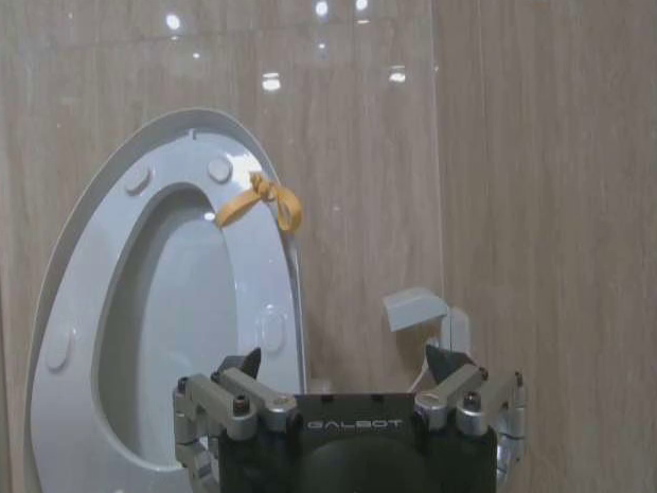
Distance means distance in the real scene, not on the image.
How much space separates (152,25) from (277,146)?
38.6 centimetres

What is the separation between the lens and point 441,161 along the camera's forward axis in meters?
0.790

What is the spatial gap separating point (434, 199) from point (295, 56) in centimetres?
41.5

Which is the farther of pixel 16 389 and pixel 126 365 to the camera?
pixel 16 389

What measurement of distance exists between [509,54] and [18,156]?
1.088 m

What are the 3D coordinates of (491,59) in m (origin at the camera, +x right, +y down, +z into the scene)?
(0.304, -0.261, 0.640)

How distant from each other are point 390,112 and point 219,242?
1.540 feet

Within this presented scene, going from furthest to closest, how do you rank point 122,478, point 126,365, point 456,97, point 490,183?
1. point 456,97
2. point 490,183
3. point 126,365
4. point 122,478

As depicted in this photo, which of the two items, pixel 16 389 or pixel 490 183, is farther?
pixel 16 389

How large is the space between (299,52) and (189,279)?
1.652 ft

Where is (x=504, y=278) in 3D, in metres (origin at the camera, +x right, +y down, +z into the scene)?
(0.316, 0.043, 0.610)

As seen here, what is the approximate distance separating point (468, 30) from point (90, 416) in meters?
0.823

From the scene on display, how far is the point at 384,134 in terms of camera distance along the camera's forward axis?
0.799 metres

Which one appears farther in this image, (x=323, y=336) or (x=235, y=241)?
(x=323, y=336)

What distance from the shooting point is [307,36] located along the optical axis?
825mm

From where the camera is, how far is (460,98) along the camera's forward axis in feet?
2.444

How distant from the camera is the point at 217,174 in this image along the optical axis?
1.721 ft

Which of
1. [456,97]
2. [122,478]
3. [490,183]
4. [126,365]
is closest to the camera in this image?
[122,478]

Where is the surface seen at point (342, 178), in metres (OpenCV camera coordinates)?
(0.033, -0.117, 0.795)

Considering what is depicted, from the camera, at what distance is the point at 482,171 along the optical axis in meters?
0.673

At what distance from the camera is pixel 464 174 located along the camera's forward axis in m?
0.732

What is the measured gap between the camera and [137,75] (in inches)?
32.80

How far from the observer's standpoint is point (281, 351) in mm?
437
